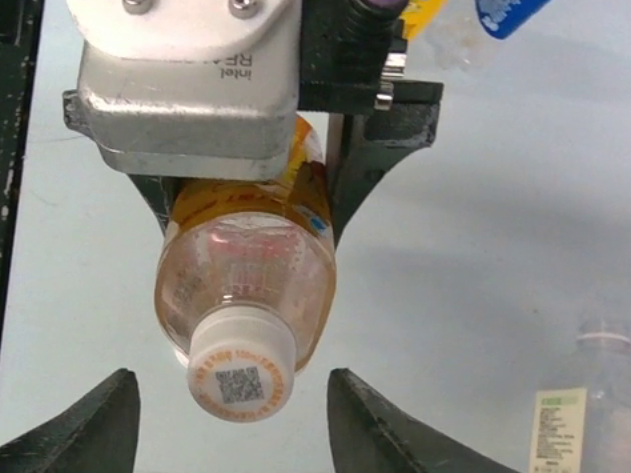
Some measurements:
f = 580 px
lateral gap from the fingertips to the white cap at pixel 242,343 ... Right 0.3 centimeters
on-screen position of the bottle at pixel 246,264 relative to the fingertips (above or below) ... Above
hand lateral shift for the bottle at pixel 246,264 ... Right 0.5 centimeters
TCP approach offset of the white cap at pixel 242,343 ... 0.9 centimeters
